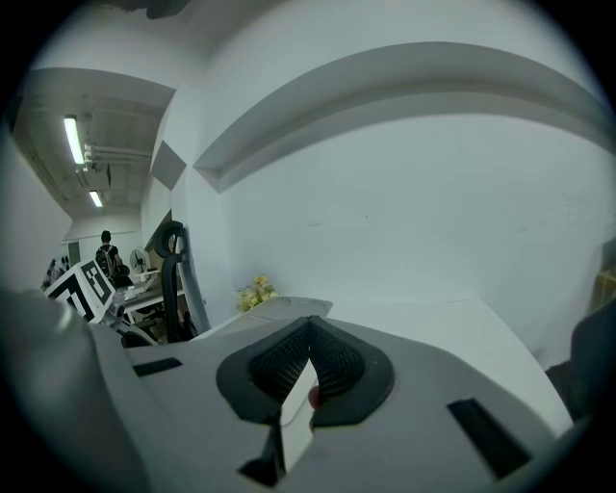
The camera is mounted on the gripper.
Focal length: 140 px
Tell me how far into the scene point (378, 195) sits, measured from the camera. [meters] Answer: around 0.383 m
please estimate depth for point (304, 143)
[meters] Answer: around 0.459 m
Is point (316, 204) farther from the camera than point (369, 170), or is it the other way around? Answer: point (316, 204)
